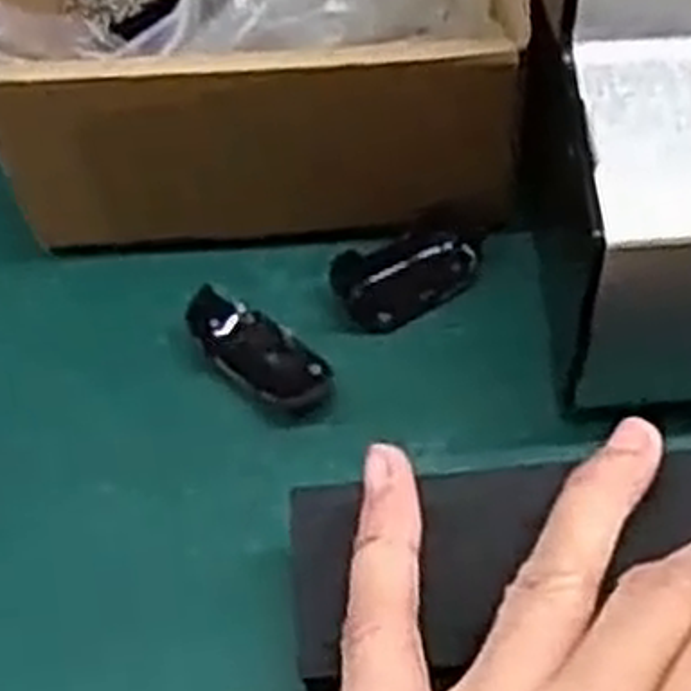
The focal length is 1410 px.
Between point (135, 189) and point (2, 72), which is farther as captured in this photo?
point (135, 189)

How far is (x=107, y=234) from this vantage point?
387mm

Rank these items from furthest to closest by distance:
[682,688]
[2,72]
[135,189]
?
[135,189], [2,72], [682,688]

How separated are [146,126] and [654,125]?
133mm

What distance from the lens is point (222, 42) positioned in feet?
1.212

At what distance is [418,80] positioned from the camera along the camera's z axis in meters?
0.368

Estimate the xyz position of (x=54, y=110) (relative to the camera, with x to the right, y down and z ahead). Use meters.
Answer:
(-0.072, -0.059, 0.364)

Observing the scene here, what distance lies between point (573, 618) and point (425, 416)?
11.2 cm

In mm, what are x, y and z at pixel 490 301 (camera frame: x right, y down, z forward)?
(40, -12, 388)

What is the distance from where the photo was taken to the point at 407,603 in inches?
11.13

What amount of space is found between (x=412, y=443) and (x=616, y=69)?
0.111 metres

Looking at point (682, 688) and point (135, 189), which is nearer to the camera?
point (682, 688)

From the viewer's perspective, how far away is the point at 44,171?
375 mm

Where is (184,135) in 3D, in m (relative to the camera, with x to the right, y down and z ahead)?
(-0.041, -0.054, 0.374)

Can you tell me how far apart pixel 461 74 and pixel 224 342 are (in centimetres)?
9.4

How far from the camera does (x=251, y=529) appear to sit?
363 millimetres

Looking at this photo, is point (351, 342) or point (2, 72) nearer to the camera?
point (2, 72)

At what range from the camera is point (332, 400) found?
38.1 centimetres

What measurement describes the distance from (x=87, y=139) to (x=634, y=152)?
0.469 ft

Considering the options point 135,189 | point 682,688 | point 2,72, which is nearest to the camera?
point 682,688

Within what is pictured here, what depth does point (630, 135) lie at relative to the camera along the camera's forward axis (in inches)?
12.38

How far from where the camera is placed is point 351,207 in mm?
396
